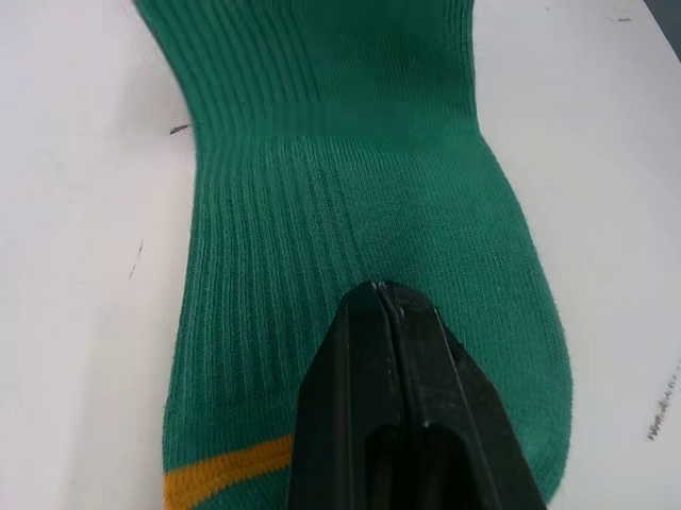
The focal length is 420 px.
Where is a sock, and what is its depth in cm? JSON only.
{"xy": [348, 170], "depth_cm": 11.5}
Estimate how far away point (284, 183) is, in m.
0.111
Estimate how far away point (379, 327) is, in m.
0.071
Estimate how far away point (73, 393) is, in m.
0.098
